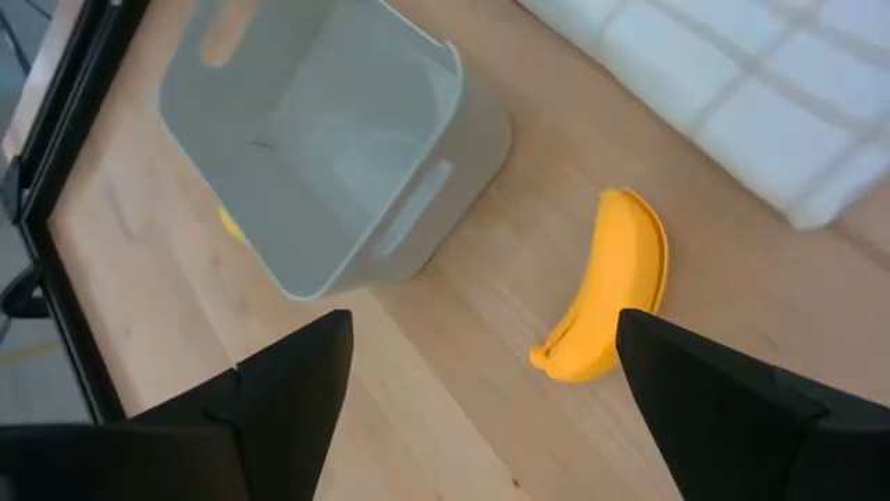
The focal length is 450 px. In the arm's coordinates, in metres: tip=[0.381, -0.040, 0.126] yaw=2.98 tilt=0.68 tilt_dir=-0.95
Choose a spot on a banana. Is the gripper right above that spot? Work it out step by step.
Banana: pixel (626, 276)
Where the gripper would land: (593, 321)
Offset right in the image ≈ 0.016 m
Offset up in the image ≈ 0.020 m
Image right, in the arm's axes = (cos(yaw), sin(yaw)) = (cos(2.98), sin(2.98)) = (-0.987, 0.161)
Image up, in the arm's axes = (-sin(yaw), cos(yaw)) = (-0.161, -0.987)
Move = offset right * image right + offset up * image up = 0.016 * (-0.987, 0.161) + 0.020 * (-0.161, -0.987) = (-0.019, -0.017) m
New position = tip + move = (0.381, -0.040) + (-0.019, -0.017) = (0.362, -0.057) m
Length of the move = sqrt((-0.019)^2 + (-0.017)^2) = 0.025 m
Lined up (within 0.02 m)? 0.025 >= 0.02, so no
